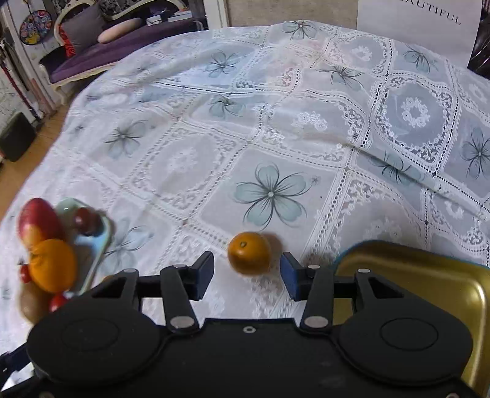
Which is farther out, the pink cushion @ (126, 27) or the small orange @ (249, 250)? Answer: the pink cushion
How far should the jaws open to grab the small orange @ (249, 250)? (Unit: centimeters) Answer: ~3.5 centimeters
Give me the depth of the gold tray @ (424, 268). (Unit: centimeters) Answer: ~16.5 centimeters
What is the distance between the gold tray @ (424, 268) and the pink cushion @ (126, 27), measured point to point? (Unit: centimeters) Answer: ~170.5 centimeters
